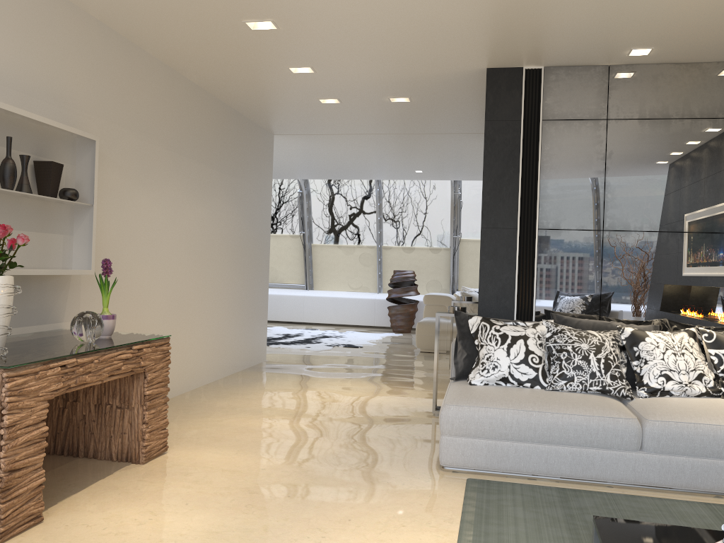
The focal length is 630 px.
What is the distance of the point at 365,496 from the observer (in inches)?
132

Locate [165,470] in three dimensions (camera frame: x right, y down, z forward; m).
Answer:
(-1.15, 1.16, 3.66)

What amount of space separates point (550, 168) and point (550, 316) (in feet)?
3.89

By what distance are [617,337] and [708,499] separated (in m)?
1.18

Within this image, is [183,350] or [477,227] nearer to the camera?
[183,350]

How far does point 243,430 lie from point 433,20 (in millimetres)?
3181

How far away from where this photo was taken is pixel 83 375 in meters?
3.15

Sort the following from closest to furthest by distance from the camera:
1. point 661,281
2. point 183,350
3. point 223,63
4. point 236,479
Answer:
point 236,479
point 661,281
point 223,63
point 183,350

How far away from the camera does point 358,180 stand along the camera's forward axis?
506 inches

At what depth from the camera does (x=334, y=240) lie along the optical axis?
44.1ft

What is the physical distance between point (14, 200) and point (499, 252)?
3.46 metres

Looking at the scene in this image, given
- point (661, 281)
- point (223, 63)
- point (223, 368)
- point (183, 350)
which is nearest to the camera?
point (661, 281)

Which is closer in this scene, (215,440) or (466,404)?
(466,404)

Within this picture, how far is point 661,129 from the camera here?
16.0ft

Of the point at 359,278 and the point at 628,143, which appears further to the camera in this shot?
the point at 359,278

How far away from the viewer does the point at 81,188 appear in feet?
13.2

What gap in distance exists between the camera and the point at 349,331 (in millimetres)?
12176

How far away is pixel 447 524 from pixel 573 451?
1055mm

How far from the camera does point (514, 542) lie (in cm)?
282

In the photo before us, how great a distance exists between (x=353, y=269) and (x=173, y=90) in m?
8.28

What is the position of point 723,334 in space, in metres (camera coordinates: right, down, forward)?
(2.49, 0.43, 4.31)

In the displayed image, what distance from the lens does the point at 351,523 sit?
299 cm

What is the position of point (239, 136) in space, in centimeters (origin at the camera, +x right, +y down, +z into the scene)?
(-136, -150, 694)
